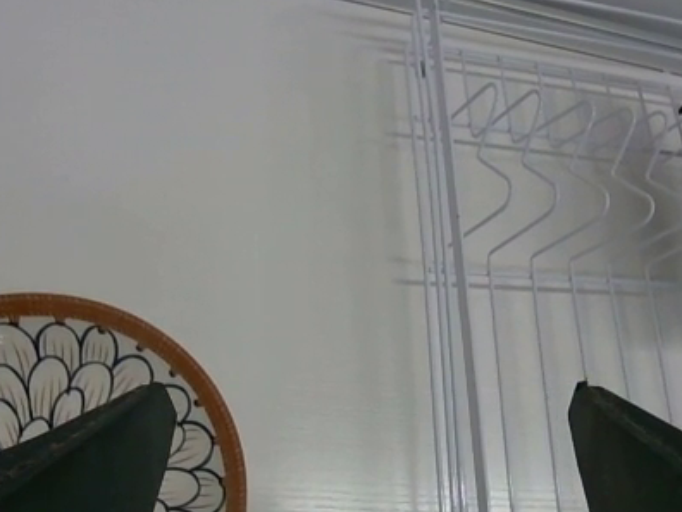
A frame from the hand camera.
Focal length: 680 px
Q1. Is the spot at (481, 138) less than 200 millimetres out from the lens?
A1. no

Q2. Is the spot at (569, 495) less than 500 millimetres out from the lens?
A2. yes

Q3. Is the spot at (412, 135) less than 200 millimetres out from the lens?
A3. no

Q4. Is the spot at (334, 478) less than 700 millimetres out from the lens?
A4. yes

